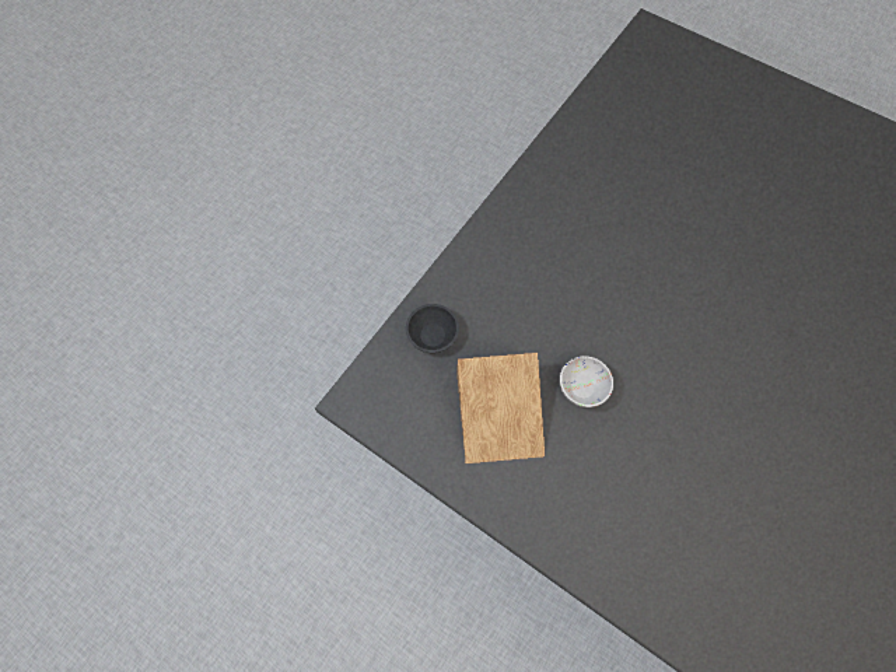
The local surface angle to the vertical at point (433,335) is 90 degrees.
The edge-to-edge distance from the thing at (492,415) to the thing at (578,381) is 37 millimetres.
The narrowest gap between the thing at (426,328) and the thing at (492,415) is 38 millimetres.
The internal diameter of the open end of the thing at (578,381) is 80 millimetres.
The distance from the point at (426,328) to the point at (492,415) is 197 millimetres.
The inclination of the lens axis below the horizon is 66 degrees.
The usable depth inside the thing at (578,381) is 30 millimetres.
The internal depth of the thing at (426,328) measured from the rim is 31 millimetres.
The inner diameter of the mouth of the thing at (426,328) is 81 millimetres.
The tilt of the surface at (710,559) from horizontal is 0 degrees.
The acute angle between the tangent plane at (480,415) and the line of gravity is 64 degrees.
